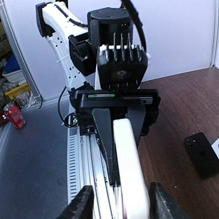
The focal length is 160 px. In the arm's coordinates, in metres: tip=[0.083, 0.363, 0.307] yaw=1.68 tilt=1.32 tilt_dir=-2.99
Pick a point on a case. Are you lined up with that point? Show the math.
Case: pixel (127, 173)
Where the gripper would land if lowered vertically: (121, 191)
Error right in the image ≈ 0.007 m
Error up in the image ≈ 0.000 m
Image right, in the arm's axes = (cos(yaw), sin(yaw)) = (cos(1.68), sin(1.68)) = (-0.109, 0.994)
Image up, in the arm's axes = (-sin(yaw), cos(yaw)) = (-0.994, -0.109)
Move = error right × image right + error up × image up = 0.007 × (-0.109, 0.994) + 0.000 × (-0.994, -0.109) = (-0.001, 0.007) m
New position = tip + move = (0.083, 0.363) + (-0.001, 0.007) = (0.082, 0.370) m
Distance to move = √((-0.001)² + 0.007²) = 0.007 m
Lined up (within 0.02 m)? 0.007 < 0.02, so yes
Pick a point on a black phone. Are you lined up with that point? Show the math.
Black phone: pixel (203, 155)
Where the gripper would land if lowered vertically: (121, 191)
Error right in the image ≈ 0.194 m
Error up in the image ≈ 0.180 m
Image right, in the arm's axes = (cos(yaw), sin(yaw)) = (cos(1.68), sin(1.68)) = (-0.109, 0.994)
Image up, in the arm's axes = (-sin(yaw), cos(yaw)) = (-0.994, -0.109)
Move = error right × image right + error up × image up = 0.194 × (-0.109, 0.994) + 0.180 × (-0.994, -0.109) = (-0.200, 0.173) m
New position = tip + move = (0.083, 0.363) + (-0.200, 0.173) = (-0.117, 0.536) m
Distance to move = √((-0.200)² + 0.173²) = 0.264 m
Lined up (within 0.02 m)? 0.264 ≥ 0.02, so no
